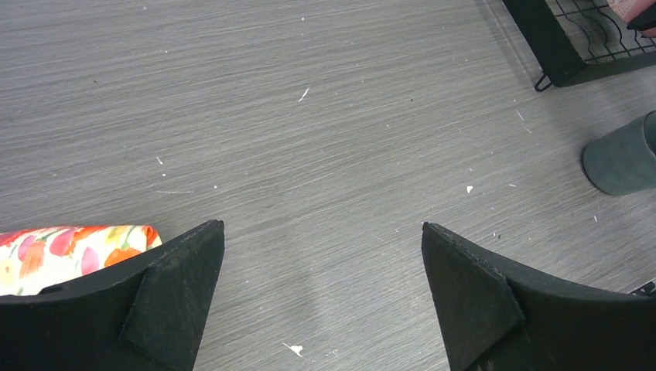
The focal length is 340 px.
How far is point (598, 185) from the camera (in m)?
0.453
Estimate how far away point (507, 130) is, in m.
0.462
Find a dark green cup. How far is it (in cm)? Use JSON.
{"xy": [620, 154], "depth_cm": 41.3}
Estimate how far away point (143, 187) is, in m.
0.350
